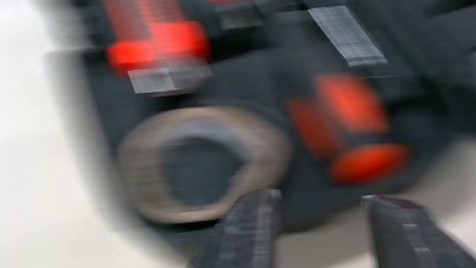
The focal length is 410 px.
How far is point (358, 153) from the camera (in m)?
0.155
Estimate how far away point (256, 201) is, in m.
0.099
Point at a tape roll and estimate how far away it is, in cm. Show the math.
Location: (196, 168)
Endpoints: (120, 171), (290, 157)
Span in pixels = sqrt((290 - 120)^2 + (171 - 157)^2) = 171 px
Actual span ≈ 6.3 cm
Depth = focal length * actual span / span in pixels = 410 * 6.3 / 171 = 15.1 cm
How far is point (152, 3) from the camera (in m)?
0.198
